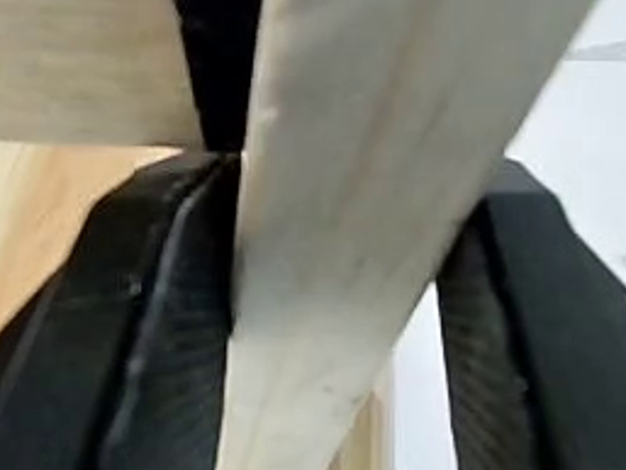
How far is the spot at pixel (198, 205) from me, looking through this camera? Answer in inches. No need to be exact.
The camera is 3 in from the spot at pixel (198, 205).

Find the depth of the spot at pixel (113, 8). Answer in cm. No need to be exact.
The depth is 7 cm.

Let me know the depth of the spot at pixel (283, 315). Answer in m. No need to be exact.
0.09 m, roughly.

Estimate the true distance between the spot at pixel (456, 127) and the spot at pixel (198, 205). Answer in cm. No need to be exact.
They're about 3 cm apart.

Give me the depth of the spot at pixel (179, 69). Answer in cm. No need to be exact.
Its depth is about 7 cm.

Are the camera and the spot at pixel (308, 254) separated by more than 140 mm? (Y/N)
N

